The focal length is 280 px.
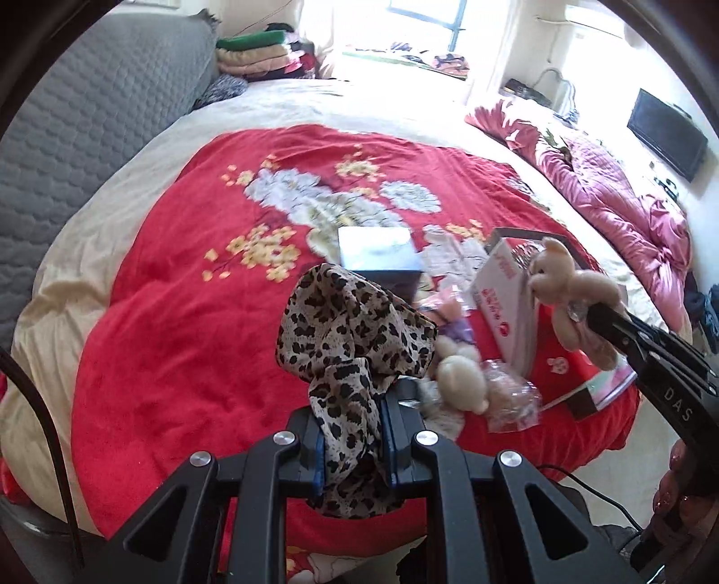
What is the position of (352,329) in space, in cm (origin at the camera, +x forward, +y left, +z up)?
(10.7, 0.1, -0.6)

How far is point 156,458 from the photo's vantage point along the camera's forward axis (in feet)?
0.530

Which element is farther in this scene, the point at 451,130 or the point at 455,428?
the point at 451,130

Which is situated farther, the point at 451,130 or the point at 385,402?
the point at 451,130

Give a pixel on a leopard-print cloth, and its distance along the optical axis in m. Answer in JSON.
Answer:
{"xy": [351, 327], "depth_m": 0.107}

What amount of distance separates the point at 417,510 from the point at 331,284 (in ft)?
0.677

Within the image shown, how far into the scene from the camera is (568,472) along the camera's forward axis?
225 mm

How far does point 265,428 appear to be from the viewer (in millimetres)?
202

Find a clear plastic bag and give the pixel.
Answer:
(512, 395)

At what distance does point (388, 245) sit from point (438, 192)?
295 mm

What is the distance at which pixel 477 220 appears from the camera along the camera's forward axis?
0.439 m

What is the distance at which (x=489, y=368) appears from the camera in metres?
0.239

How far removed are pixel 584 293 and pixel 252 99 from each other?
48.63 inches

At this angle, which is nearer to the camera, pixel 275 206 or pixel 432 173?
pixel 275 206

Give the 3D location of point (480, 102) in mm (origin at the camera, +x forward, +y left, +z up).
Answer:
(858, -545, 936)

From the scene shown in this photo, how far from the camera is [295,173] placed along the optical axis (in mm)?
452

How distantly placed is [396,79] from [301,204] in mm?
2784

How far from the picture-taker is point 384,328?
0.355ft

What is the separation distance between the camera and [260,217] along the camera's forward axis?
35.8 centimetres
